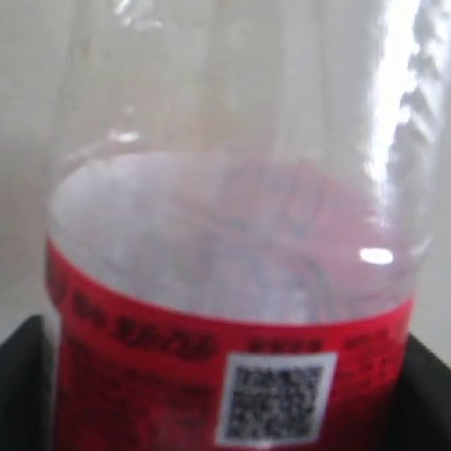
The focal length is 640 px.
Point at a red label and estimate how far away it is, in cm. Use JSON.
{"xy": [199, 422], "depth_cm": 8.0}
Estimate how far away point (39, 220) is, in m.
0.145
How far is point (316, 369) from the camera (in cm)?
8.1
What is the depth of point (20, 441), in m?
0.095
